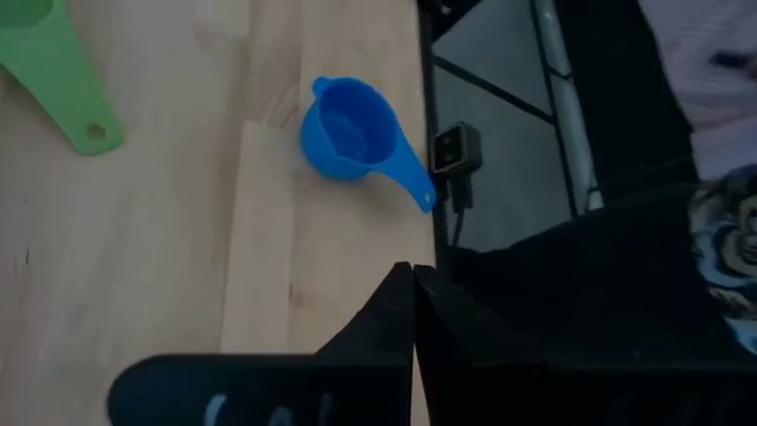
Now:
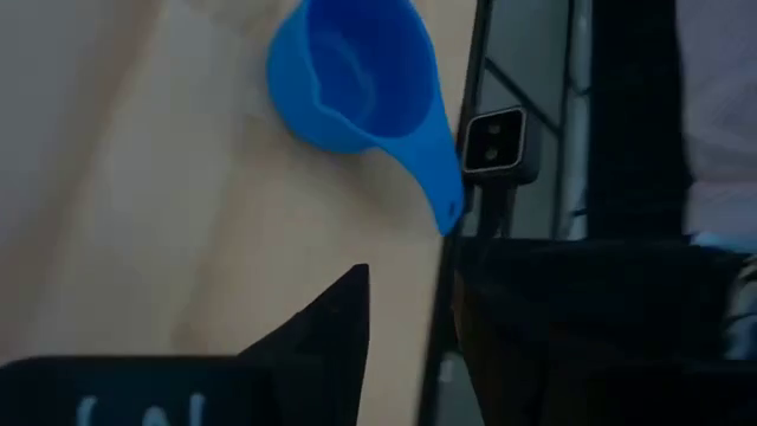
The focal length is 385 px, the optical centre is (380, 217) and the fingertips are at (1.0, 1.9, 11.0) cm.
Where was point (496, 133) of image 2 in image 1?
[448, 142]
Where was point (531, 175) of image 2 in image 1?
[478, 163]
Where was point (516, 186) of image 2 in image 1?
[470, 173]
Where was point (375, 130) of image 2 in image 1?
[370, 161]
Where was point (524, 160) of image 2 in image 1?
[470, 155]
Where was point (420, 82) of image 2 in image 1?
[387, 126]
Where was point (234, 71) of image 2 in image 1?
[284, 149]
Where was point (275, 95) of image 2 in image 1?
[310, 156]
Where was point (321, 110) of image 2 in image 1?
[337, 158]
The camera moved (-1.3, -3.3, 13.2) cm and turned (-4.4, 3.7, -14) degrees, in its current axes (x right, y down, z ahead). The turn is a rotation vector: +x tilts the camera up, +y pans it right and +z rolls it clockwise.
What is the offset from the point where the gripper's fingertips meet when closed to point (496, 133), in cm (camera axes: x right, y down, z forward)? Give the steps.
Match in image 1: (448, 142)
Lens distortion: small
Corrected for the turn = (448, 142) rotated by (4.4, -3.7, 14) degrees = (443, 128)
Parallax in x = 443 - 496 = -53 px
Pixels from centre = 443 - 380 = 63 px
Depth = (focal length · move right - pixels from centre · move ahead) / parallax = (385 · (-1.3) - 63 · 13.2) / (-53) = (-500.5 - 831.6) / (-53) = -1332.1 / (-53) = 25.1 cm
Right of the camera = (x - centre x) · depth / focal length = (496 - 380) · 25.1 / 385 = 7.6 cm
Down from the camera = (y - centre y) · depth / focal length = (133 - 217) · 25.1 / 385 = -5.5 cm
From the fingertips = (right, down, depth) - fingertips = (7.6, -5.5, 25.1) - (1.0, 1.9, 11.0) = (6.6, -7.4, 14.1) cm
Would closing now pinch that exact spot? no
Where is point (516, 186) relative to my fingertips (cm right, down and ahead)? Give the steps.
Match in image 1: (470, 173)
Lens distortion: small
Corrected for the turn = (470, 173) rotated by (4.4, -3.7, 14) degrees = (457, 164)
Parallax in x = 457 - 516 = -59 px
Pixels from centre = 457 - 380 = 77 px
Depth = (focal length · move right - pixels from centre · move ahead) / parallax = (385 · (-1.3) - 77 · 13.2) / (-59) = (-500.5 - 1016.4) / (-59) = -1516.9 / (-59) = 25.7 cm
Right of the camera = (x - centre x) · depth / focal length = (516 - 380) · 25.7 / 385 = 9.1 cm
Down from the camera = (y - centre y) · depth / focal length = (186 - 217) · 25.7 / 385 = -2.1 cm
From the fingertips = (right, down, depth) - fingertips = (9.1, -2.1, 25.7) - (1.0, 1.9, 11.0) = (8.1, -4.0, 14.7) cm
Would closing now pinch that exact spot? no
